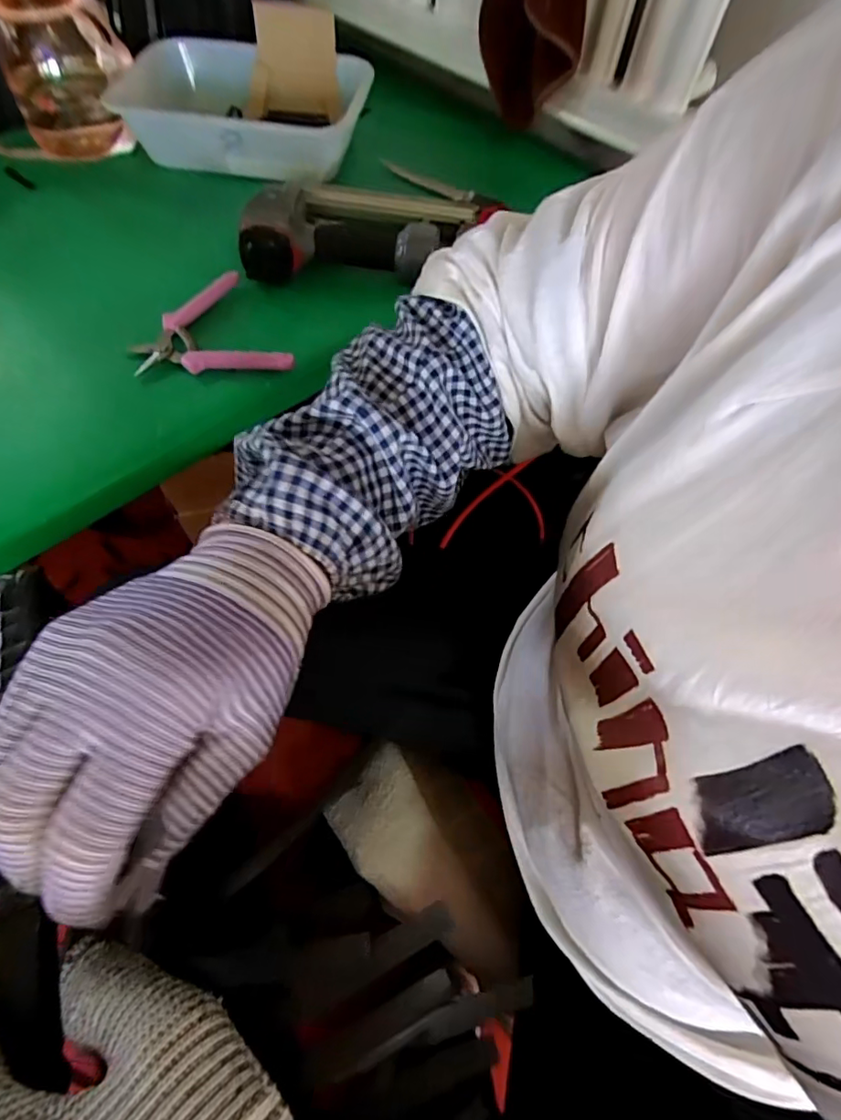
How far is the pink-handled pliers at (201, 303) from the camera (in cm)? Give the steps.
Edges: (131, 353), (291, 353)
True size across the view ~ 15.0 cm
Size in pixels = 291 - 131 = 160 px
Focal length ~ 550 px
Depth = focal length * true size / size in pixels = 550 * 15.0 / 160 = 51.6 cm
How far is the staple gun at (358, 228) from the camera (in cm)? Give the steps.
Edges: (240, 222), (476, 222)
True size across the view ~ 24.5 cm
Size in pixels = 476 - 240 = 236 px
Depth = focal length * true size / size in pixels = 550 * 24.5 / 236 = 57.1 cm
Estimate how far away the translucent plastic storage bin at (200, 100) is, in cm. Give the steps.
Edges: (104, 95), (357, 125)
True size across the view ~ 30.8 cm
Size in pixels = sqrt((357 - 104)**2 + (125 - 95)**2) = 255 px
Depth = focal length * true size / size in pixels = 550 * 30.8 / 255 = 66.4 cm
